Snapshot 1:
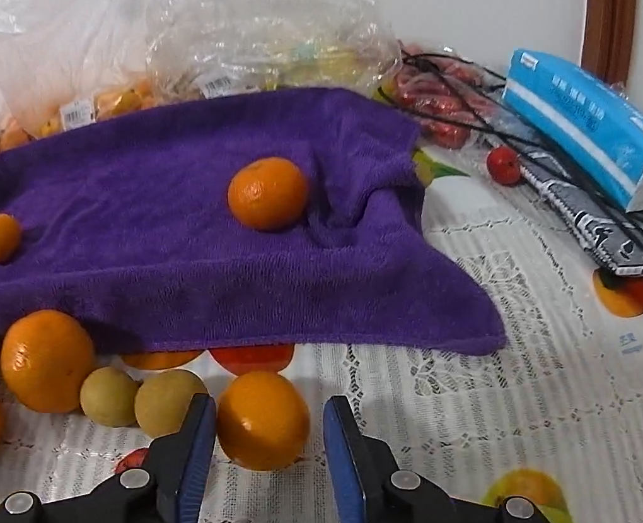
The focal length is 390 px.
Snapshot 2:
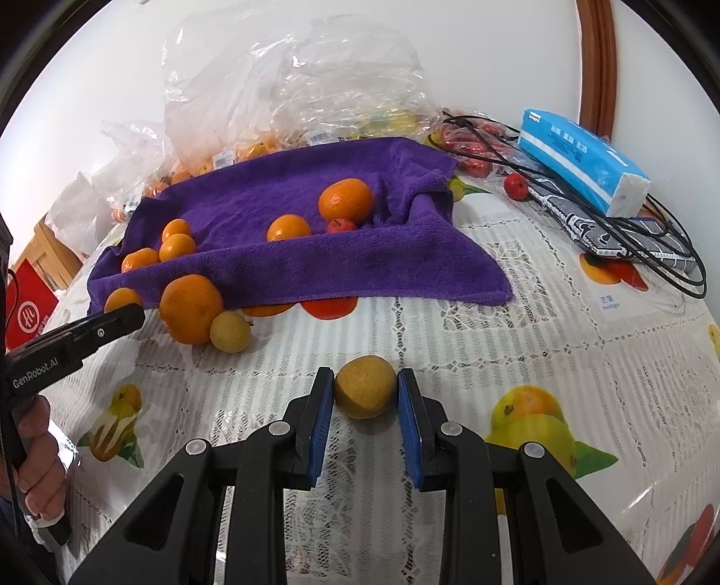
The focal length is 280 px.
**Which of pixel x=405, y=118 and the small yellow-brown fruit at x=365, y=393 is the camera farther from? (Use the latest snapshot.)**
pixel x=405, y=118

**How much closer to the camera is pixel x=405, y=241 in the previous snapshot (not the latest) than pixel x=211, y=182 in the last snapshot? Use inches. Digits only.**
6.1

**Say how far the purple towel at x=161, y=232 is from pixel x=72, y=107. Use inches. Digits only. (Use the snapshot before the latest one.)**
10.2

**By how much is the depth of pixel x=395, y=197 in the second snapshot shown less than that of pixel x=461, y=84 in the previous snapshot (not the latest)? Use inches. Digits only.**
3.5

